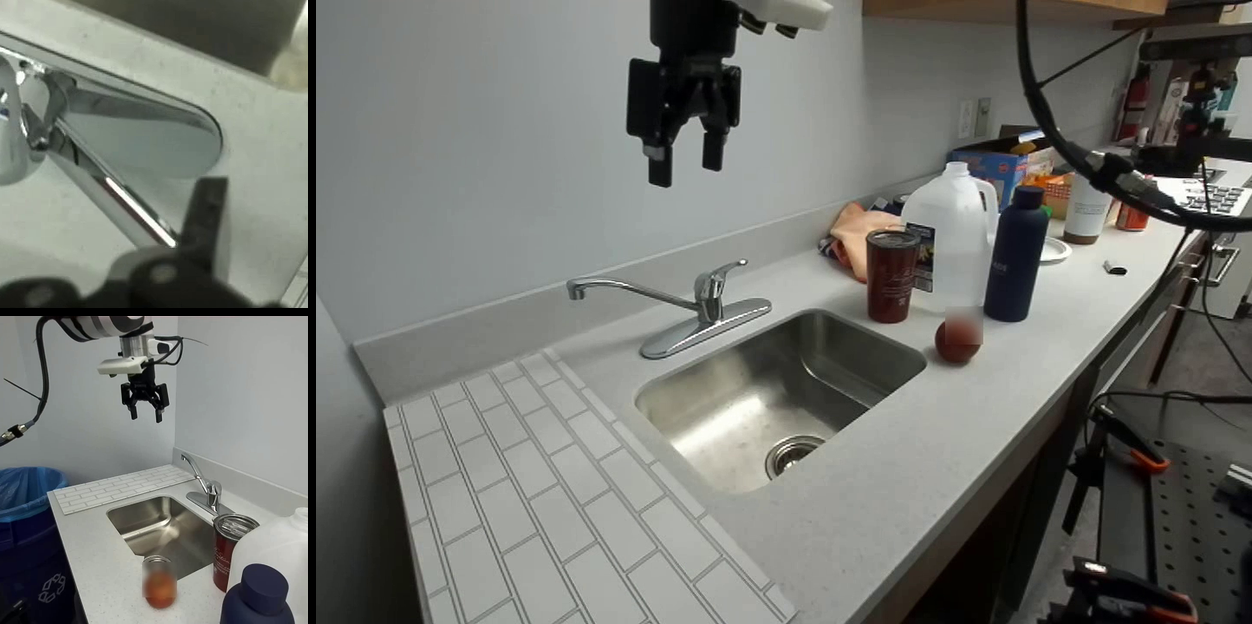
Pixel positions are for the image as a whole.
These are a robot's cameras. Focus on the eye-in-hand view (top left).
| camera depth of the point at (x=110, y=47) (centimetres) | 47.7 |
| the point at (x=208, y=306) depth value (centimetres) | 10.9 |
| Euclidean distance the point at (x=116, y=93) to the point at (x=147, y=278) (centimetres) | 37.9 |
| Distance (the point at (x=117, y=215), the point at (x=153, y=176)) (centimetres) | 9.4 |
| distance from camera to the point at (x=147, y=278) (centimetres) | 11.7 |
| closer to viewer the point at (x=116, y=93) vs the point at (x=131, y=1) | point at (x=116, y=93) |
